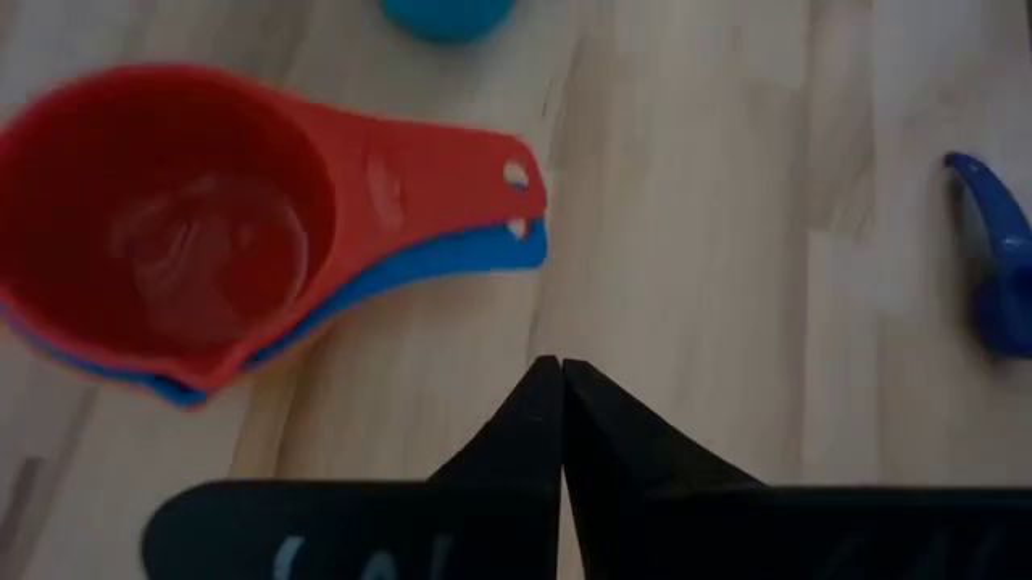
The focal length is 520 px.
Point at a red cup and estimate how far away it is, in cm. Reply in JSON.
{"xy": [210, 195], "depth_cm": 16.5}
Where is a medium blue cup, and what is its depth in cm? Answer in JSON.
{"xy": [431, 26], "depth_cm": 20.5}
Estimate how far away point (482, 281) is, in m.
0.205
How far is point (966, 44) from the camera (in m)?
0.346
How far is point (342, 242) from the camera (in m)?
0.129
